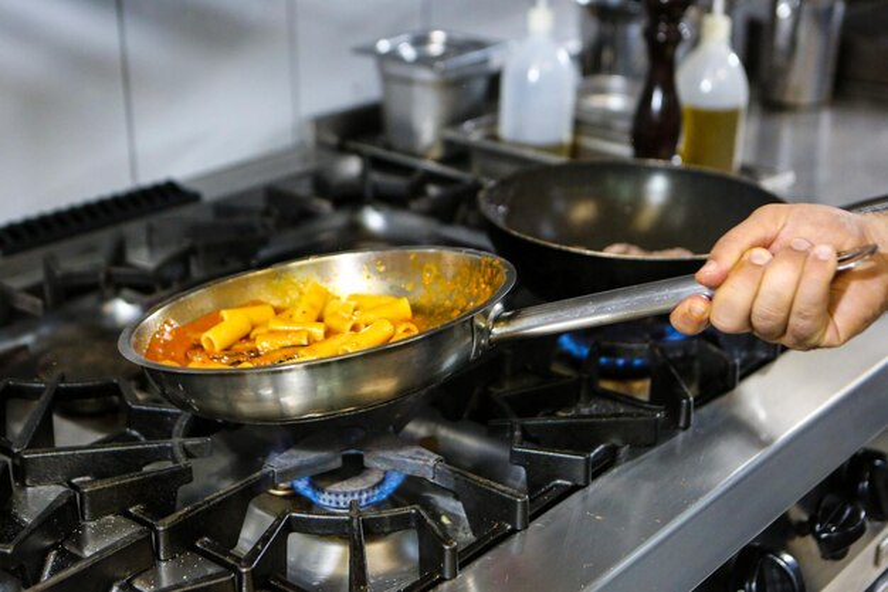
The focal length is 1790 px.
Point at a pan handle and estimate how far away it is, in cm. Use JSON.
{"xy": [619, 304], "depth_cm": 109.7}
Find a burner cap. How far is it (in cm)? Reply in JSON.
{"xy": [351, 489], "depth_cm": 112.6}
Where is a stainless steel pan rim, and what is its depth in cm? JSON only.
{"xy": [314, 362], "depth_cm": 104.6}
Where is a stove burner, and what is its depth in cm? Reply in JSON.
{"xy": [620, 345], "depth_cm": 126.7}
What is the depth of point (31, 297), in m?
1.37
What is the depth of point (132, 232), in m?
1.52
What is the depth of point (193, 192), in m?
1.62
